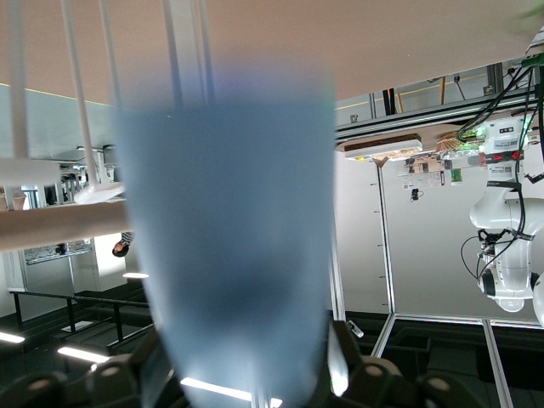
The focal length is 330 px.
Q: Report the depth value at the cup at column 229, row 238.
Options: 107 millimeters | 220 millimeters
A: 107 millimeters
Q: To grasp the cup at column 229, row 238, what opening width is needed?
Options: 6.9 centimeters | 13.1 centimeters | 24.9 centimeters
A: 6.9 centimeters
